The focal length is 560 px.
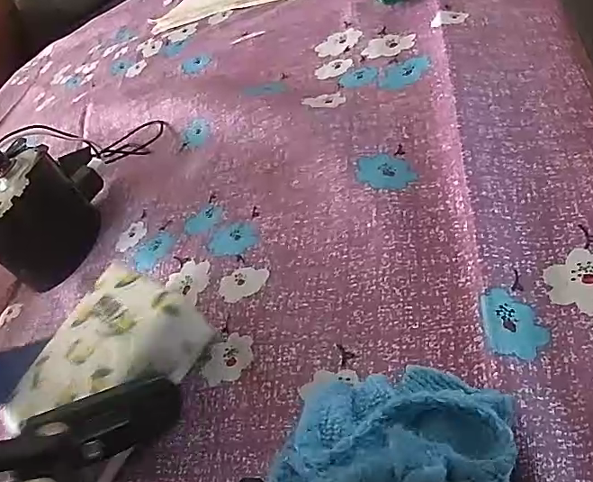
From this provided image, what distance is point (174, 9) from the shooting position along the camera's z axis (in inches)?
20.65

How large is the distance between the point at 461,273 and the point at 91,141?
29.8 cm

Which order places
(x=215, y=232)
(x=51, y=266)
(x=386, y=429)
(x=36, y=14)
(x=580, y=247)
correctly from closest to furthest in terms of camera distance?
(x=386, y=429) → (x=580, y=247) → (x=215, y=232) → (x=51, y=266) → (x=36, y=14)

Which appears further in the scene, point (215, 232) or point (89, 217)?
point (89, 217)

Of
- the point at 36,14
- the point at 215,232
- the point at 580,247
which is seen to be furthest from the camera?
the point at 36,14

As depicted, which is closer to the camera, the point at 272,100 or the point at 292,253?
the point at 292,253

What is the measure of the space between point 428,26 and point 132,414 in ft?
0.756

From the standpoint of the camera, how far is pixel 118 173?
31.4cm

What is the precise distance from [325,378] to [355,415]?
0.052 m

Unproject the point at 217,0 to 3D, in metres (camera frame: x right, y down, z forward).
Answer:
(-0.078, -0.224, 0.476)

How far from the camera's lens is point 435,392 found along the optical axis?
100mm

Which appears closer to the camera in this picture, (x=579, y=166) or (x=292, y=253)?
(x=579, y=166)

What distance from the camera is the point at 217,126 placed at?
0.960 ft

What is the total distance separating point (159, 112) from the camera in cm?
34.5

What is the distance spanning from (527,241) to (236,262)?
106 mm

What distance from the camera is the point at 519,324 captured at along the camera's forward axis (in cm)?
14.0

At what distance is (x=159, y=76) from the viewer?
0.398m

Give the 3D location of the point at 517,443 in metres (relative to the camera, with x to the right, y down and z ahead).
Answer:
(0.053, 0.048, 0.118)

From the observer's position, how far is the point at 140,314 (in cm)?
17.3

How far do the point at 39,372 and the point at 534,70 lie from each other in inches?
9.03

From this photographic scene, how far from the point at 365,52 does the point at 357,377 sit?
0.190 metres

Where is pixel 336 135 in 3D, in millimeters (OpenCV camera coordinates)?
(16, -46, 236)

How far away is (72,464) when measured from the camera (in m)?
0.129
